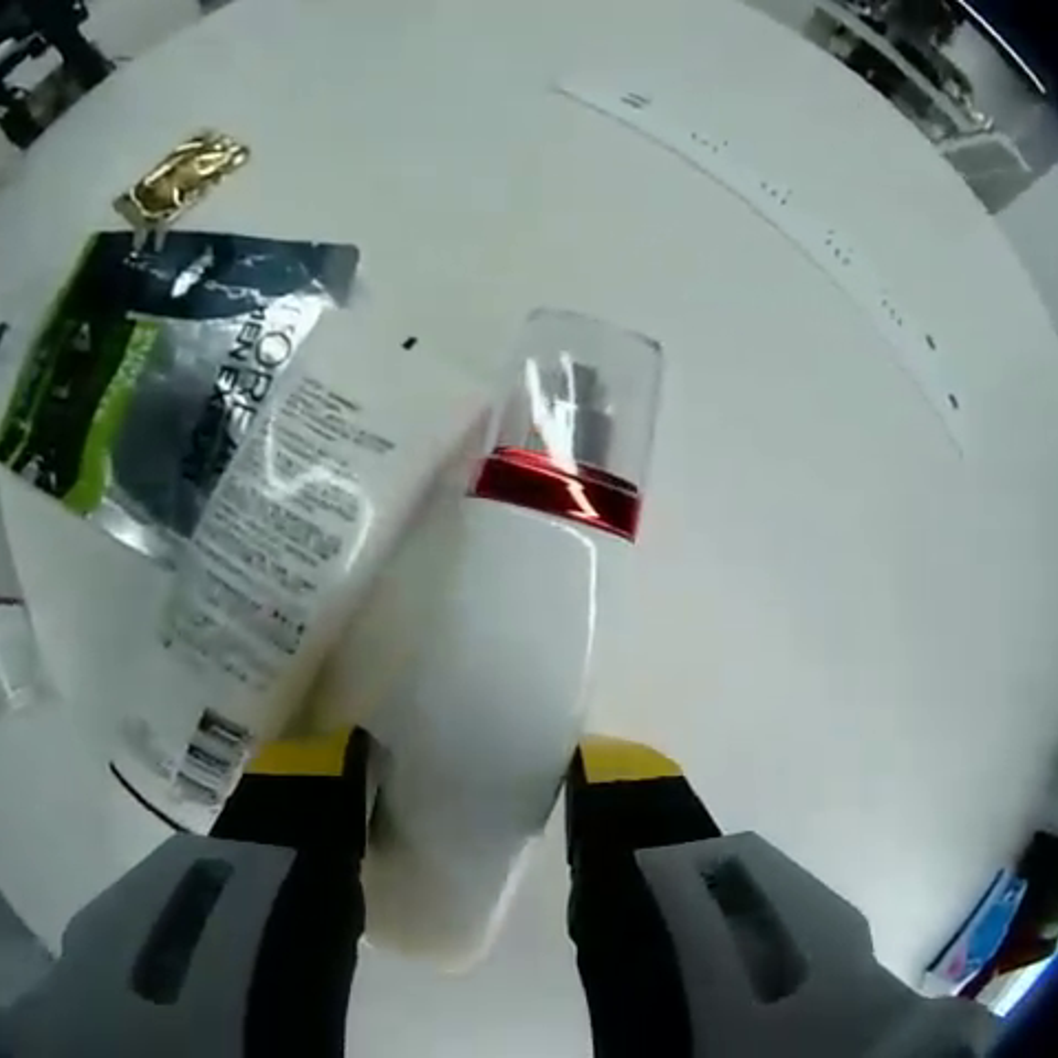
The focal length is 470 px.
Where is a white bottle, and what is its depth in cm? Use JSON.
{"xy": [479, 726], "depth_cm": 8.6}
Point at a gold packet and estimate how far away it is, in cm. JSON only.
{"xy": [186, 181], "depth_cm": 14.4}
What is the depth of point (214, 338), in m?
0.131
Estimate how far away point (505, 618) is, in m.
0.090
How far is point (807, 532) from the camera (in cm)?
12.9
